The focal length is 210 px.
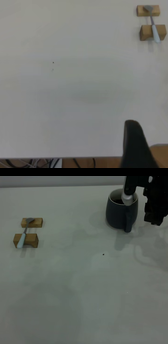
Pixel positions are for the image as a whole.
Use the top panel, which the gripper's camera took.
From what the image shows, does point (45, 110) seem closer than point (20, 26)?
Yes

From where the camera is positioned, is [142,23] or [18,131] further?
[142,23]

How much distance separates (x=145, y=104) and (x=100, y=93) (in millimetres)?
107

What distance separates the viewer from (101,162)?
1.13 m

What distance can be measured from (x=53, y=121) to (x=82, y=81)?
120mm

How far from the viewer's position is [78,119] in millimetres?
484

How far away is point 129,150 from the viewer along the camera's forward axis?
91mm

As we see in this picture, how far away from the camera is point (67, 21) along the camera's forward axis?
0.61 meters

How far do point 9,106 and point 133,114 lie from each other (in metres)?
0.28

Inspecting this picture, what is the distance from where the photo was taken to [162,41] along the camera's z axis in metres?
0.57

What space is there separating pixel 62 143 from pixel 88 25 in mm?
329

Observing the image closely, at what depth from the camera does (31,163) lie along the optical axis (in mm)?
1137

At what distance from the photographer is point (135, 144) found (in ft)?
0.31

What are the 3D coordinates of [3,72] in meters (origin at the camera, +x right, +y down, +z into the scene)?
(-0.201, -0.027, 0.545)

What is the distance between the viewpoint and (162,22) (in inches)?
23.61

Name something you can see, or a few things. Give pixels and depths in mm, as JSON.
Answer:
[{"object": "spoon", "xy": [153, 28], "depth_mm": 547}]

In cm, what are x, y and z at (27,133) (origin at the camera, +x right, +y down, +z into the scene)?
(-12.3, 10.8, 47.5)

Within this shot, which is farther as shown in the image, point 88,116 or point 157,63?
point 157,63
